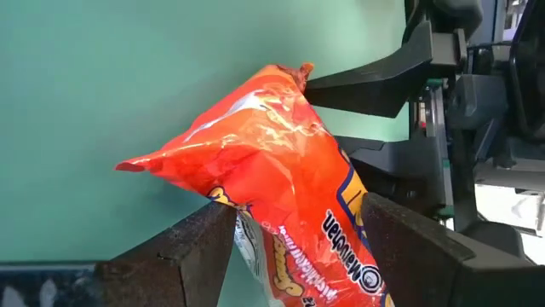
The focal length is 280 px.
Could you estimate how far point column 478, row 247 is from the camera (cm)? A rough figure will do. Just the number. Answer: 6
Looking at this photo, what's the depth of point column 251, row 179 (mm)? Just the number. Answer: 88
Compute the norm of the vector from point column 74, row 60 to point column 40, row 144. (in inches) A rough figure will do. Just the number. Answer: 1
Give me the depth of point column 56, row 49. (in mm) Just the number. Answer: 77
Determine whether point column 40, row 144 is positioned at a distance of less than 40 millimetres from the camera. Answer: no
